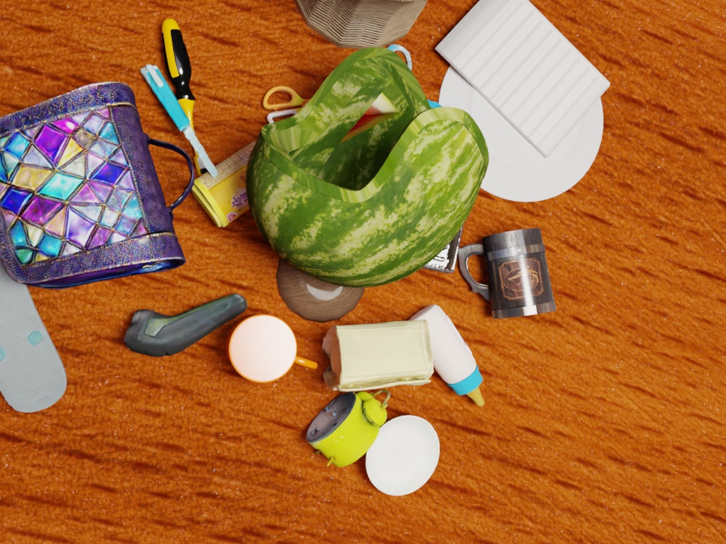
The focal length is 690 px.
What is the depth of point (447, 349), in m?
0.87
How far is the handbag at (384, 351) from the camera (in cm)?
84.3
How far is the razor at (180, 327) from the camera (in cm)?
83.8
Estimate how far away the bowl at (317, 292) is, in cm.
87.8
